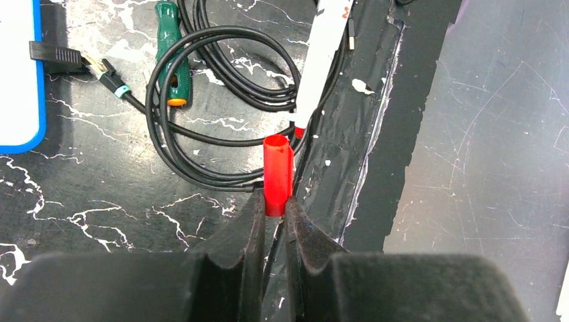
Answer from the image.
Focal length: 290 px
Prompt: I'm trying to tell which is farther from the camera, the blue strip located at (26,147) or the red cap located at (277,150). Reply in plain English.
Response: The blue strip, I'd say.

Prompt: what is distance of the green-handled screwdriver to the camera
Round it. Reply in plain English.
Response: It's about 25 cm away.

